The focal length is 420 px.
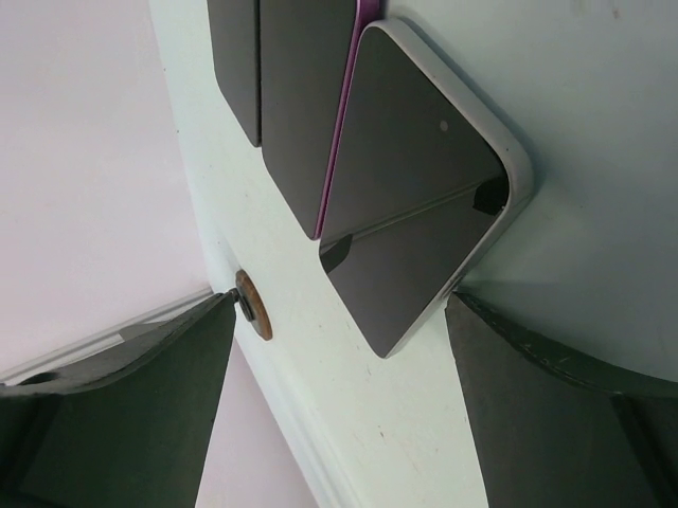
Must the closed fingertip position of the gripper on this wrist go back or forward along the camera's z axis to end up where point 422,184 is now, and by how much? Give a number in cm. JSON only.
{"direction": "back", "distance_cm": 2.1}

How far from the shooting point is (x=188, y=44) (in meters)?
0.327

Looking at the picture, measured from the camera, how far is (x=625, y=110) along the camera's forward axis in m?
0.077

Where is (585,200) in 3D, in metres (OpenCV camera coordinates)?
(0.053, -0.013, 0.091)

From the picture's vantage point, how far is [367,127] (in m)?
0.144

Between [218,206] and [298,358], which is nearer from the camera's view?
[298,358]

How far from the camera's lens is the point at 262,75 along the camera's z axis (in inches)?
7.92

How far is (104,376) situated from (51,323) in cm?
80.6

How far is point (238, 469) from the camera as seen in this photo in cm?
79.0

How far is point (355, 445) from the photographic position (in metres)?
0.345

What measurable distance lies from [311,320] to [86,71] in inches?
14.07

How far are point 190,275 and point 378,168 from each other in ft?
2.527

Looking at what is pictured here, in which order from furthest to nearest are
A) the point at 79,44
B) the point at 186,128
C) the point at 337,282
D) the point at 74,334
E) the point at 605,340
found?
the point at 74,334, the point at 186,128, the point at 79,44, the point at 337,282, the point at 605,340

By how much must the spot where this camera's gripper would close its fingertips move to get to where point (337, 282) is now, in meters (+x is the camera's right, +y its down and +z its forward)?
(-0.002, -0.003, 0.073)

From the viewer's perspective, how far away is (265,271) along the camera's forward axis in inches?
15.48

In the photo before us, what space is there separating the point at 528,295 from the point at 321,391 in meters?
0.294

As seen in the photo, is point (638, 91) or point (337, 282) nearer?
point (638, 91)

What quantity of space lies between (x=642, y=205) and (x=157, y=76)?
0.512 m

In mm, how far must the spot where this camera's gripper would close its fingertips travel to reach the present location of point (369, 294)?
44

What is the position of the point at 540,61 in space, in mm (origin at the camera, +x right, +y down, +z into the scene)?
(42, -42, 88)

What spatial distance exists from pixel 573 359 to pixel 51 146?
55.9 cm

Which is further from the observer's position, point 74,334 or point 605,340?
point 74,334

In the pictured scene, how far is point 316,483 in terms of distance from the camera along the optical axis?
65.6cm

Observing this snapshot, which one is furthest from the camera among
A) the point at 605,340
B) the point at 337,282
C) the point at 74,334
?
the point at 74,334

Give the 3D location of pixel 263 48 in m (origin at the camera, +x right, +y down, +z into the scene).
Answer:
(-0.037, -0.095, 0.187)

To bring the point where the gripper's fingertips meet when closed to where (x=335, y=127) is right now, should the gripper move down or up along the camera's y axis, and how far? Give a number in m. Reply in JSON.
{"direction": "up", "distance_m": 0.066}

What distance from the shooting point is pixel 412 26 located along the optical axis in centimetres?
11.6
